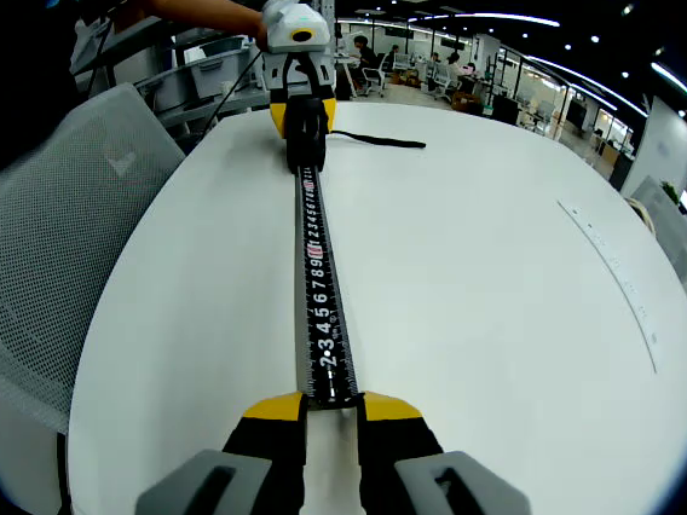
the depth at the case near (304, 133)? ~25.5 centimetres.
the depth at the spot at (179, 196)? ~26.2 centimetres.
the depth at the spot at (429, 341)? ~14.6 centimetres.
